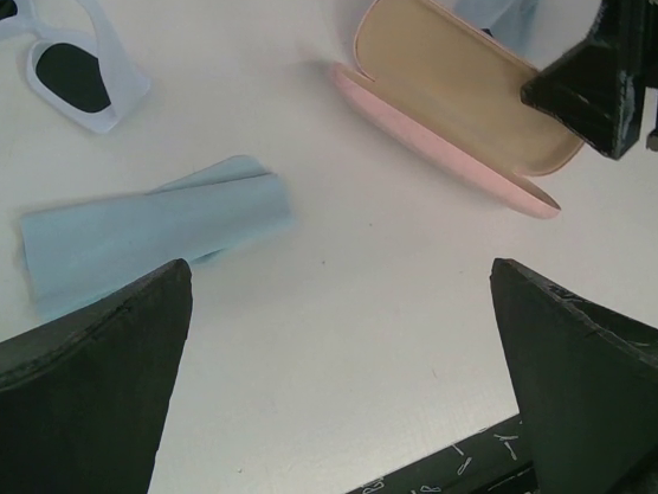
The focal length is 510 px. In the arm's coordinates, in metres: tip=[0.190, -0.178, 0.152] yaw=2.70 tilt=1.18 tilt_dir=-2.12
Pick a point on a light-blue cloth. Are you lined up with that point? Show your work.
Light-blue cloth: at (98, 244)
Going straight down, the gripper lands at: (278, 315)
Error right in the picture: about -0.096 m
Error up in the picture: about 0.035 m
Picture right, in the arm's axes = (cos(yaw), sin(yaw)) = (cos(2.70), sin(2.70)) = (-0.904, 0.427)
Picture up, in the arm's axes = (-sin(yaw), cos(yaw)) = (-0.427, -0.904)
Move = error right * picture right + error up * picture up = -0.096 * (-0.904, 0.427) + 0.035 * (-0.427, -0.904) = (0.072, -0.073) m
New position = tip + move = (0.190, -0.178) + (0.072, -0.073) = (0.262, -0.251) m
Distance to move = sqrt(0.072^2 + (-0.073)^2) = 0.103 m
Lined up (within 0.02 m)? 0.103 >= 0.02, so no
